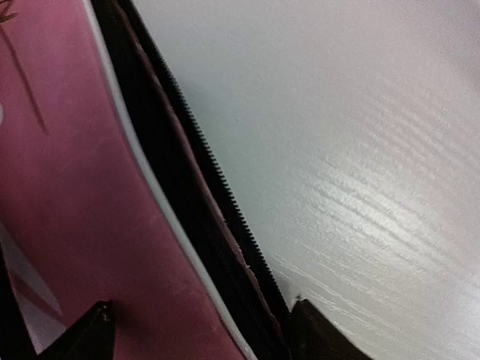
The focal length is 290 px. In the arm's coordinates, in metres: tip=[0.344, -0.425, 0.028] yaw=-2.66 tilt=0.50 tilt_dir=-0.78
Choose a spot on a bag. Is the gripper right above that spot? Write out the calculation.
Bag: at (102, 204)
Spot straight below the gripper: (202, 318)
Error right in the image ~ -0.030 m
Error up in the image ~ 0.042 m
Image right, in the arm's axes = (cos(yaw), sin(yaw)) = (cos(-2.66), sin(-2.66)) = (-0.886, -0.463)
Image up, in the arm's axes = (-sin(yaw), cos(yaw)) = (0.463, -0.886)
Move = error right * image right + error up * image up = -0.030 * (-0.886, -0.463) + 0.042 * (0.463, -0.886) = (0.046, -0.023) m
Target = tip + move = (0.344, -0.425) + (0.046, -0.023) = (0.390, -0.448) m
Distance to move = sqrt(0.046**2 + (-0.023)**2) = 0.051 m
Lined up (within 0.02 m)? 0.051 >= 0.02, so no
